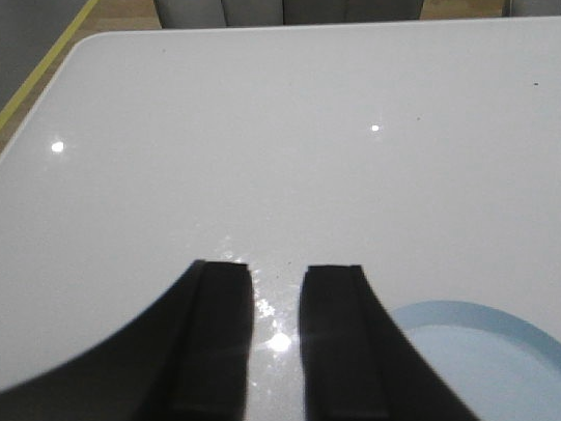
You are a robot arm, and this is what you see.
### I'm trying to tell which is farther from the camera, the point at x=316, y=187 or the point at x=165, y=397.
The point at x=316, y=187

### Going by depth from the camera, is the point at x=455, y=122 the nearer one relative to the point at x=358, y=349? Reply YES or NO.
NO

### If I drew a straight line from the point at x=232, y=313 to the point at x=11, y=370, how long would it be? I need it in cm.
36.5 cm

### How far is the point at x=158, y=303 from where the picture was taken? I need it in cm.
9.9 cm

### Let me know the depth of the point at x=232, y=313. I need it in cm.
9.6 cm

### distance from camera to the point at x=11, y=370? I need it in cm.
39.1 cm

